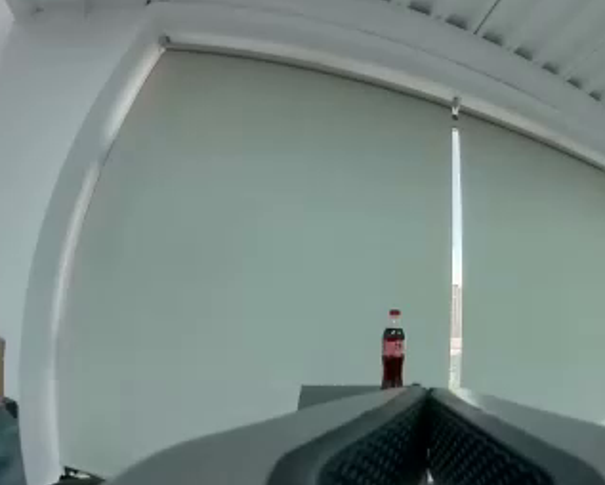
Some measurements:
Question: how far is the spot at pixel column 487, row 88 from the spot at pixel column 451, row 115 in real life
Tell me briefly.
Answer: roughly 26 cm

Question: how far is the spot at pixel column 247, row 119 from the spot at pixel column 371, row 312 in real life
Tell me briefly.
Answer: roughly 102 cm

Question: how far is the spot at pixel column 325, row 373 from the spot at pixel column 491, row 274 in real life
Tell me briefly.
Answer: roughly 89 cm

Question: The spot at pixel column 371, row 312 is how far from the camera? Tell me briefly.
Answer: About 112 cm.

Question: Tell me how far into the scene the spot at pixel column 247, row 119 sits, measured from the camera. Answer in a sentence.
Answer: I'd say 135 cm.

Question: What's the range from the camera to the spot at pixel column 203, row 117? Answer in a sentence.
Answer: I'd say 136 cm.

Question: What distance separates the spot at pixel column 325, row 373 from the camera? Answer in a sentence.
Answer: I'd say 107 cm.

